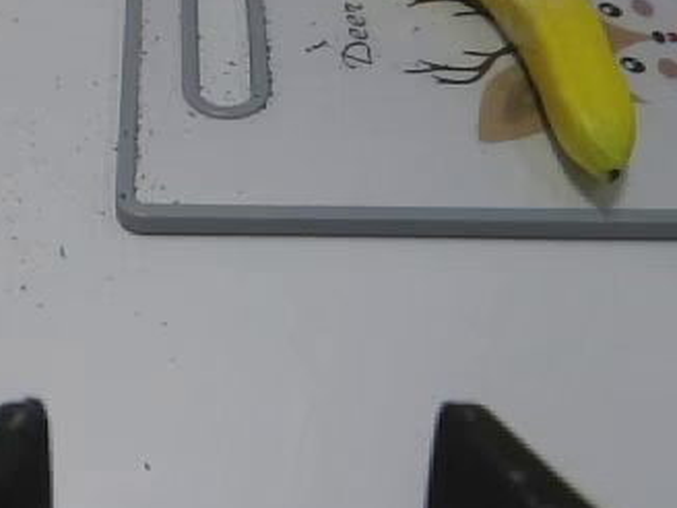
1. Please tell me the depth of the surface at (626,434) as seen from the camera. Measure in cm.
Approximately 38.1 centimeters
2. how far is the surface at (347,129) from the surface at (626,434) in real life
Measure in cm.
Approximately 16.9 centimeters
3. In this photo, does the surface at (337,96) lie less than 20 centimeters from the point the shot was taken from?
No
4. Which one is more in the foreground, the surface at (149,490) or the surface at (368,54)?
The surface at (149,490)
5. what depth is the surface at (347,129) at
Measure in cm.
Approximately 44.9 centimeters
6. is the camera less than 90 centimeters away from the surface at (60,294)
Yes
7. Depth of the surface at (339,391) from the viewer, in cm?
Approximately 37.8 centimeters
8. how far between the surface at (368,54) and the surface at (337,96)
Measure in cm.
Approximately 3.1 centimeters
